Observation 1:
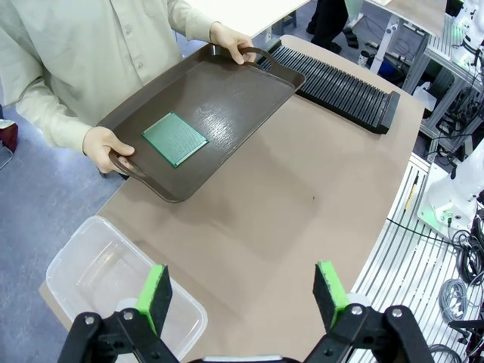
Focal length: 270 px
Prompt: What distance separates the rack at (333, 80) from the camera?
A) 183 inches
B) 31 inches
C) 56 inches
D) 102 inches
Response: B)

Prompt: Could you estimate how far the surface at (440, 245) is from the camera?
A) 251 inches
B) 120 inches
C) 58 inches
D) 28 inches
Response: D)

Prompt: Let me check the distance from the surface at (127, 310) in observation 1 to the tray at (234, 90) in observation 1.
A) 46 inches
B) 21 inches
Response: B)

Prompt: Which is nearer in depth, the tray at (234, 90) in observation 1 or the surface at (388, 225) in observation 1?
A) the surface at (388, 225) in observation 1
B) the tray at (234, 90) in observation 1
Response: B)

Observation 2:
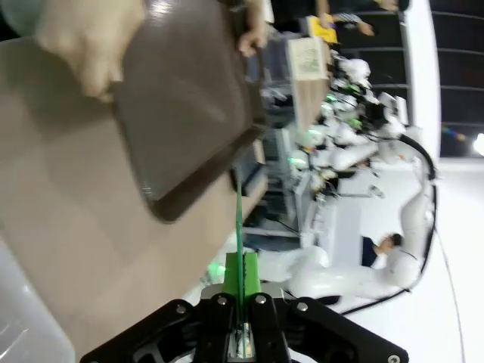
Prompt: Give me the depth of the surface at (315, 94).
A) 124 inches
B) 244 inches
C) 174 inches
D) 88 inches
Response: D)

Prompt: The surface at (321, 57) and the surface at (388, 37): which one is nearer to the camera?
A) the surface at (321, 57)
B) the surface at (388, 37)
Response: A)

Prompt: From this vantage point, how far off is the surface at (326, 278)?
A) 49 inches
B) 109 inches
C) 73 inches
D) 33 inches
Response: D)

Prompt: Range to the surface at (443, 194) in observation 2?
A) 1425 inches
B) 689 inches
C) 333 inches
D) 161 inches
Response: D)

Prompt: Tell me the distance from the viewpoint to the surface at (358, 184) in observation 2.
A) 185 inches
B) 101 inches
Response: A)

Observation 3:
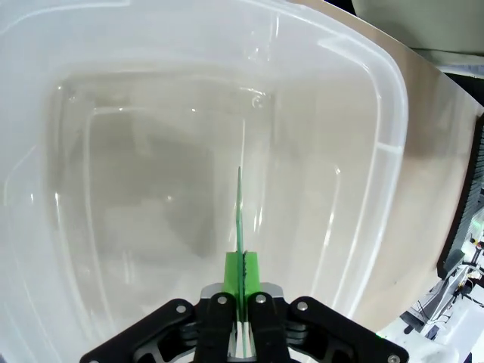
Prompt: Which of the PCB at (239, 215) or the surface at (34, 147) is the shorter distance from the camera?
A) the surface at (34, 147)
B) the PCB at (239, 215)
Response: A)

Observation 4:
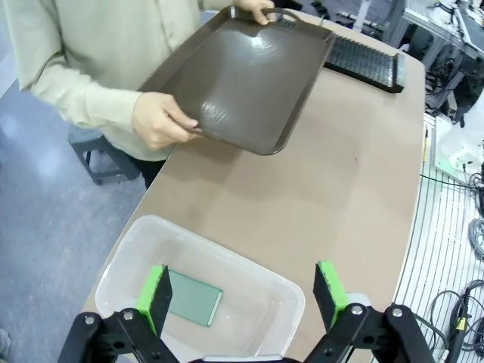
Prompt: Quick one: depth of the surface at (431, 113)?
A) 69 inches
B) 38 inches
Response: A)

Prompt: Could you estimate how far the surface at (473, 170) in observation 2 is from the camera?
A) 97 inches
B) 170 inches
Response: B)

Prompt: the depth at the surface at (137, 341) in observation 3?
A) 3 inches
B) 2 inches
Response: A)

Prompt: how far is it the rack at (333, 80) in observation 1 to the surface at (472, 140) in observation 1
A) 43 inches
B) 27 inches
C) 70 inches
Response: C)

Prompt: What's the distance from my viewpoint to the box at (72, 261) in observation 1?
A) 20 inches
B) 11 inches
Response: A)

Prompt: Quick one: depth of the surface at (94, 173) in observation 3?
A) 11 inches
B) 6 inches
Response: B)

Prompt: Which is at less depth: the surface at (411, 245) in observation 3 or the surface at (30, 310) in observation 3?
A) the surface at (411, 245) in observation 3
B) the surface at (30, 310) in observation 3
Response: B)

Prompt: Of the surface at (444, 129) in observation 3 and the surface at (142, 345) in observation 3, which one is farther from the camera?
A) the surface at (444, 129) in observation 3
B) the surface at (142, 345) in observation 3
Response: A)

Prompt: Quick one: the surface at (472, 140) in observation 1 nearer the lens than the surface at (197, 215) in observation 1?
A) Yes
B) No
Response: B)

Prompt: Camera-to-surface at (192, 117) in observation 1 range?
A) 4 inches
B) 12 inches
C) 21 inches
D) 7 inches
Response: C)

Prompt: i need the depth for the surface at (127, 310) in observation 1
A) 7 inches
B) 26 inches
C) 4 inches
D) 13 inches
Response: C)

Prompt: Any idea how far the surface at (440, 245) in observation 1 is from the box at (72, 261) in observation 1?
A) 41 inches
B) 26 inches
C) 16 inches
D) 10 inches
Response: A)

